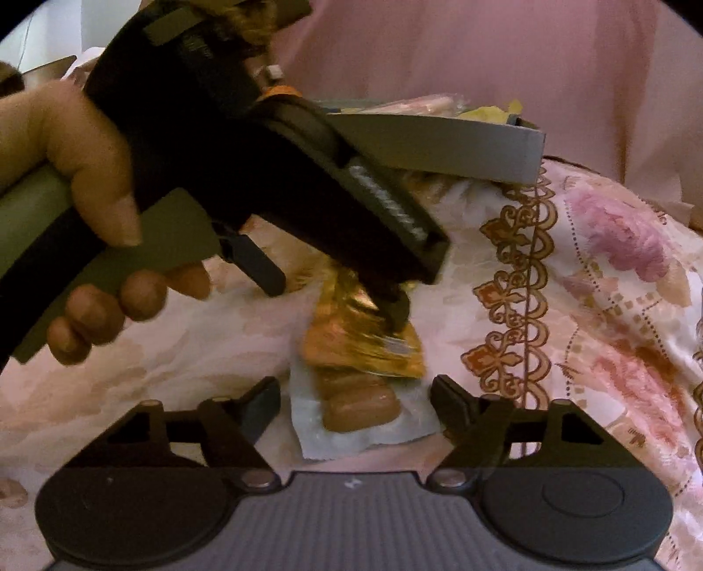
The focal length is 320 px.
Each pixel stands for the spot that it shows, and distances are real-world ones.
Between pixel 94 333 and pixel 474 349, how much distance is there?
183 mm

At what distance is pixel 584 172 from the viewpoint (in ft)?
0.717

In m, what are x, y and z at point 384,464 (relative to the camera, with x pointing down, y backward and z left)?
(0.069, -0.129, -0.013)

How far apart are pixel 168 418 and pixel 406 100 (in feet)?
0.776

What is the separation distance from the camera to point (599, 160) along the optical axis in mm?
373

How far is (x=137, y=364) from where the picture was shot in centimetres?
18.0

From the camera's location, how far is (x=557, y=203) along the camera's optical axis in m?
0.179

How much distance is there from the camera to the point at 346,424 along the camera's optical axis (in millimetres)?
134

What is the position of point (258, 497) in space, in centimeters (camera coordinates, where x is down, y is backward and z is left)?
(3.5, -5.0, 1.7)

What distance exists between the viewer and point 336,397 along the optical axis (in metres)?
0.140

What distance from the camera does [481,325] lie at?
0.615 feet

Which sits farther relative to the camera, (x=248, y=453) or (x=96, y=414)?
(x=96, y=414)

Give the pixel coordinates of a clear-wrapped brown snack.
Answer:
(360, 404)

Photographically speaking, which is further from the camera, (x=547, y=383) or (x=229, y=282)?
(x=229, y=282)

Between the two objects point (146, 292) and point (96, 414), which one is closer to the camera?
point (146, 292)

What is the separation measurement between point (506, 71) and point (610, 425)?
46.0 cm

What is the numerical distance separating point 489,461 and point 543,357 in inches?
4.93

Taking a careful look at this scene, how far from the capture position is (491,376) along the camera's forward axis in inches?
6.30
